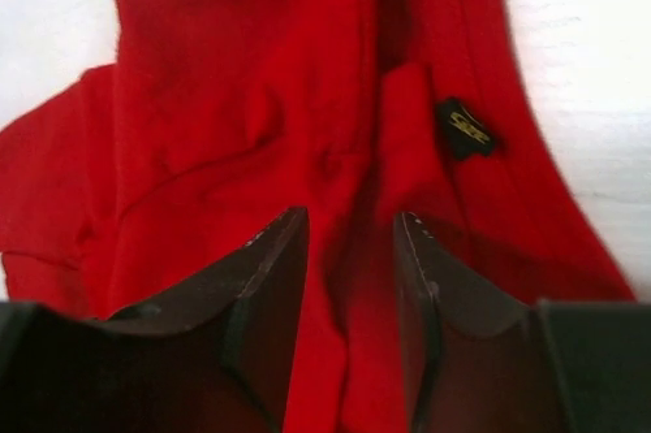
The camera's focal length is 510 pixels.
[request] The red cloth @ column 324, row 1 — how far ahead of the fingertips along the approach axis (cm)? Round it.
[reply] 5 cm
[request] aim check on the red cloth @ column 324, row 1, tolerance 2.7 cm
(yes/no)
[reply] no
